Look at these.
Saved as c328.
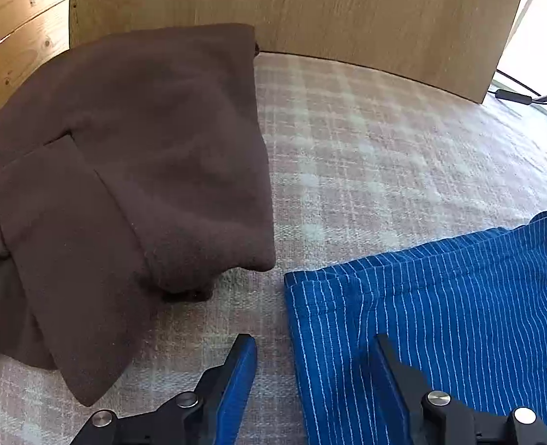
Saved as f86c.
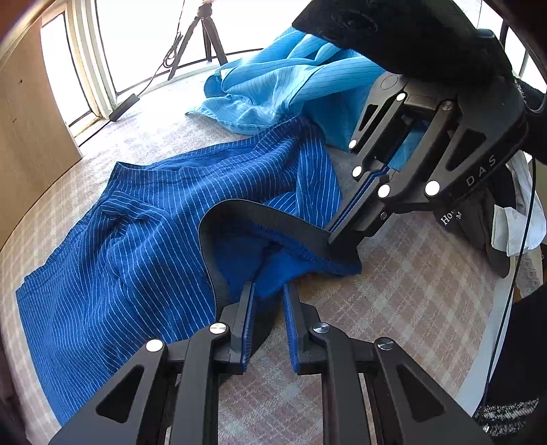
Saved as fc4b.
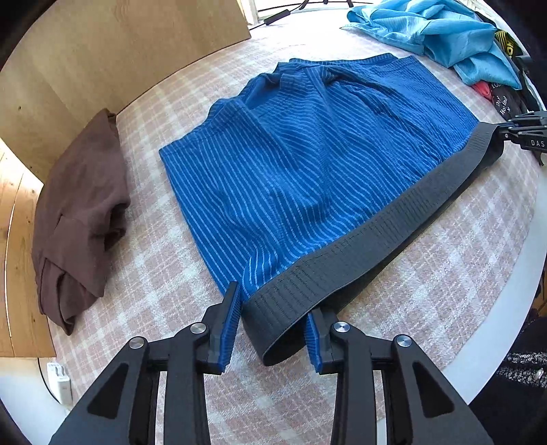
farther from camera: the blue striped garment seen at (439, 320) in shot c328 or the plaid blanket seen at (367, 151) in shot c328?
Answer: the plaid blanket
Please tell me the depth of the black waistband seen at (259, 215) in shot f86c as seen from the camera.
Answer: approximately 0.136 m
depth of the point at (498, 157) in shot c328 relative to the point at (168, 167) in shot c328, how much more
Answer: approximately 0.110 m
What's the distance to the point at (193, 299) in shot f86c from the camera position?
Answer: approximately 0.130 m
